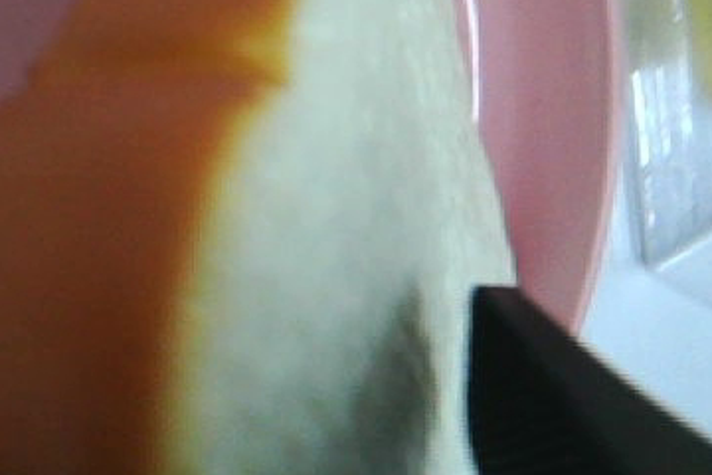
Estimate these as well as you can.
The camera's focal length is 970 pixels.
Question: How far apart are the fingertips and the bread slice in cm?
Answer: 6.7

